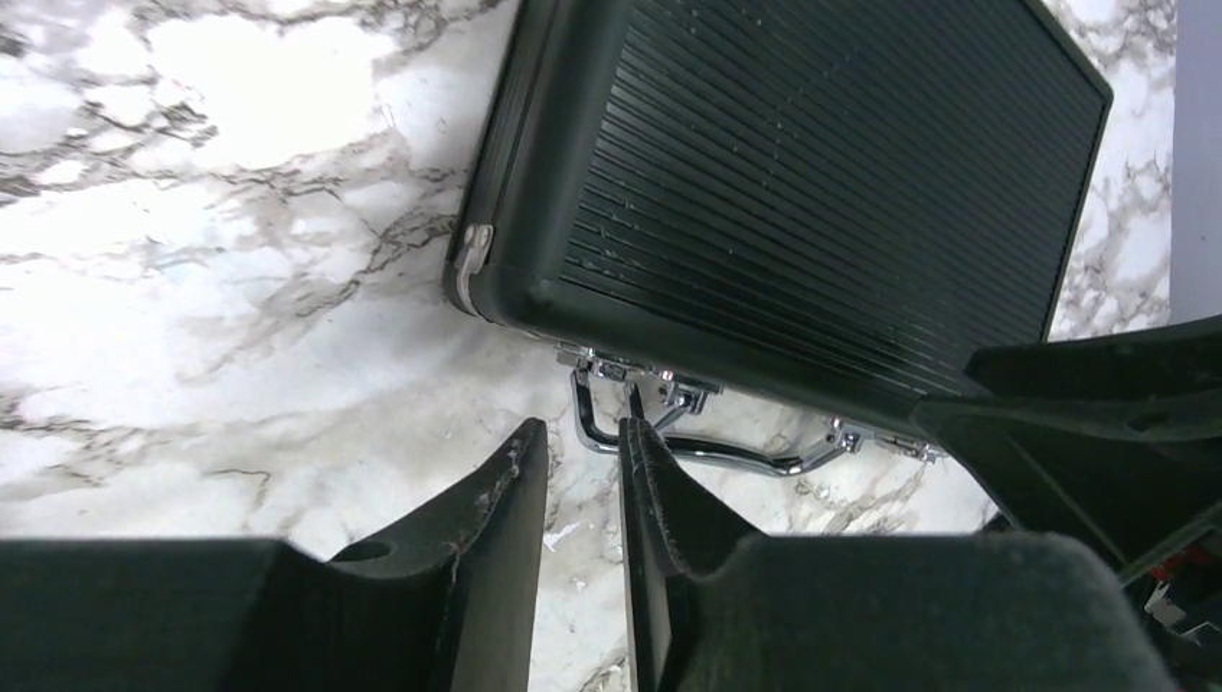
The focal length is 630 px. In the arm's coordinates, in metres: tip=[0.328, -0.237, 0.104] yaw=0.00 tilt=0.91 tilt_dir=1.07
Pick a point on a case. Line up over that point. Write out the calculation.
Case: at (807, 189)
Where the gripper would land: (463, 382)
Error right in the picture: about 0.099 m
Error up in the picture: about 0.068 m
Picture right, in the arm's axes = (cos(yaw), sin(yaw)) = (cos(0.00), sin(0.00)) = (1.000, 0.000)
Picture up, in the arm's axes = (-sin(yaw), cos(yaw)) = (0.000, 1.000)
Move = error right * picture right + error up * picture up = 0.099 * (1.000, 0.000) + 0.068 * (0.000, 1.000) = (0.099, 0.068) m
Target = tip + move = (0.328, -0.237) + (0.099, 0.068) = (0.427, -0.169) m
Length of the move = sqrt(0.099^2 + 0.068^2) = 0.120 m
Already lined up (within 0.02 m)? 0.120 >= 0.02, so no
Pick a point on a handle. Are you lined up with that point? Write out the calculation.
Handle: at (722, 459)
Where the gripper would land: (463, 382)
Error right in the picture: about 0.119 m
Error up in the picture: about -0.044 m
Picture right, in the arm's axes = (cos(yaw), sin(yaw)) = (cos(0.00), sin(0.00)) = (1.000, 0.000)
Picture up, in the arm's axes = (-sin(yaw), cos(yaw)) = (0.000, 1.000)
Move = error right * picture right + error up * picture up = 0.119 * (1.000, 0.000) + (-0.044) * (0.000, 1.000) = (0.119, -0.044) m
Target = tip + move = (0.328, -0.237) + (0.119, -0.044) = (0.447, -0.281) m
Length of the move = sqrt(0.119^2 + (-0.044)^2) = 0.127 m
Lined up (within 0.02 m)? 0.127 >= 0.02, so no
